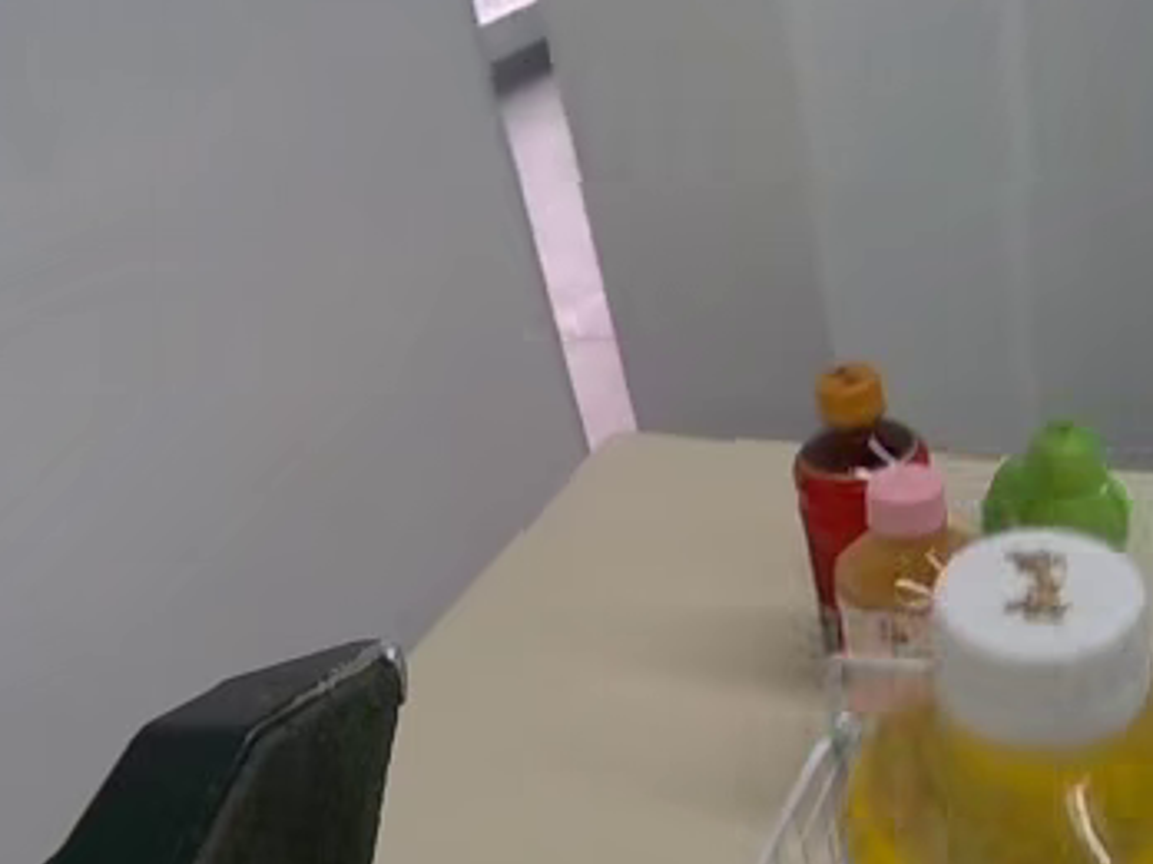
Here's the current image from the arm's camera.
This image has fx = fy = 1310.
Q: To pick up the white cap located at (x=1042, y=610), how wide is it across? Give it in cm.
A: 2.8 cm
Q: The bottle located at (x=1042, y=816) is how far from the green cap located at (x=1055, y=484)?
a. 45.4 cm b. 78.4 cm c. 26.3 cm
A: a. 45.4 cm
Q: Let me know the depth of the white cap located at (x=1042, y=610).
a. 9.6 cm b. 17.2 cm
A: b. 17.2 cm
Q: Between the green cap located at (x=1055, y=484) and the bottle located at (x=1042, y=816), which is nearer the lens?
a. the green cap b. the bottle
A: b. the bottle
